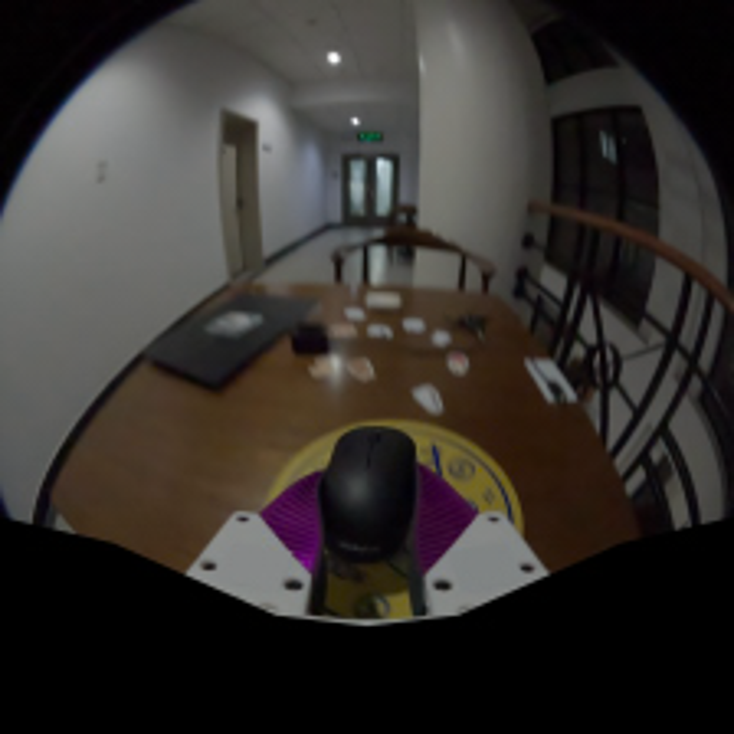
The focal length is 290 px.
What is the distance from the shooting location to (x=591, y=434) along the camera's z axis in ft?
0.92

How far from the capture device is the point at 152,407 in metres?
0.31

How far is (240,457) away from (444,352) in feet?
1.07

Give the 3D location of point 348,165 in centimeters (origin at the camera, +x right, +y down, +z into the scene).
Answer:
(-43.3, -465.6, 545.9)

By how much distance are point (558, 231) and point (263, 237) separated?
449.5 cm

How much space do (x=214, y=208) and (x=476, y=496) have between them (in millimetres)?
3063

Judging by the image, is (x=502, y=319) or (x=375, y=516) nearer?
(x=375, y=516)

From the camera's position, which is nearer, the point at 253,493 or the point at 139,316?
the point at 253,493

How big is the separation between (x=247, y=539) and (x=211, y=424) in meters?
0.26

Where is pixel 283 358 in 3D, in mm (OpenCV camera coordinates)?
(-126, -11, 418)

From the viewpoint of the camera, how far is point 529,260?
1373 mm

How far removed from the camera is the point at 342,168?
18.123ft

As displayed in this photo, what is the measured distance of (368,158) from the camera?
17.528 ft

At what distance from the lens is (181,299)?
6.841 feet

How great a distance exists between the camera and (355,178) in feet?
18.54

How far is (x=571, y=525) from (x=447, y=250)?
1.25 meters

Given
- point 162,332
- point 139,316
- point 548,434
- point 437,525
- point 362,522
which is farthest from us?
point 162,332

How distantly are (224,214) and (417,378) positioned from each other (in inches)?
134.76

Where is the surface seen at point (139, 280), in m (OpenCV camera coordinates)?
(-1.656, -0.623, 1.497)

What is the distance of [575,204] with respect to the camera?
10.097 feet

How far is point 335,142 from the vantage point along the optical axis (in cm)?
511.9

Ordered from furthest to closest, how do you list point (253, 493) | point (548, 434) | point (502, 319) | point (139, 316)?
point (139, 316) > point (502, 319) > point (548, 434) > point (253, 493)

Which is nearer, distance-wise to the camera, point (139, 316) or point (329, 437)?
point (329, 437)
